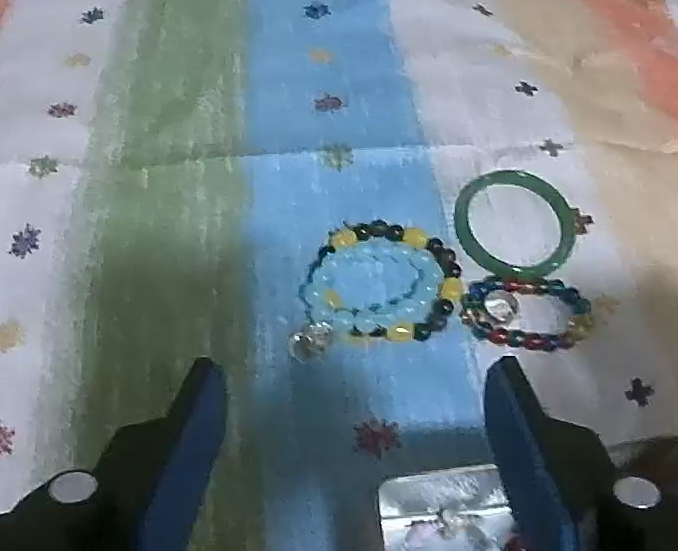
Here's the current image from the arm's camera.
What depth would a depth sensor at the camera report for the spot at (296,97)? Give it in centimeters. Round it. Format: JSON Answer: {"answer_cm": 41}
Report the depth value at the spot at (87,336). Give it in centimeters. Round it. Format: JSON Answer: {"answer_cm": 29}
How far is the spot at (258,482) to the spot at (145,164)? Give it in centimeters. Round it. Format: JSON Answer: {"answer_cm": 21}
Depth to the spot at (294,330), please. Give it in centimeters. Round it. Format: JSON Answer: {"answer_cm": 31}
